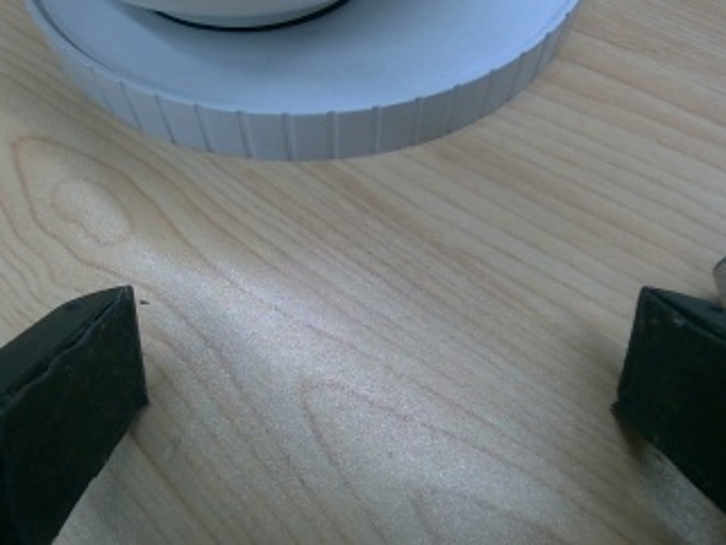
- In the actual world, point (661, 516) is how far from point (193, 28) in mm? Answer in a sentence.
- The direct distance between point (661, 516) and point (193, 28) works out to 146 millimetres.
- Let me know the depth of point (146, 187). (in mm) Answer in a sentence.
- In camera coordinates, point (146, 187) has a depth of 116 millimetres.
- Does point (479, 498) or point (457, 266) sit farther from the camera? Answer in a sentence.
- Comparing how far point (479, 498) and point (457, 266) are from the camera, the farther is point (457, 266).
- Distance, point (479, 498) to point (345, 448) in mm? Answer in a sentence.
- The distance of point (479, 498) from point (345, 448) is about 25 millimetres.
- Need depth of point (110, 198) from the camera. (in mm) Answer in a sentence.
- The z-distance from the camera to point (110, 198) is 114 millimetres.
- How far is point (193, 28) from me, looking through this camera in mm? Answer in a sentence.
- In camera coordinates, point (193, 28) has a depth of 124 millimetres.
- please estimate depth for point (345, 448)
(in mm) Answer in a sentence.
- The depth of point (345, 448) is 91 millimetres.
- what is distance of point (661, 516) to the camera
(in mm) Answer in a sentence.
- Point (661, 516) has a depth from the camera of 88 millimetres.
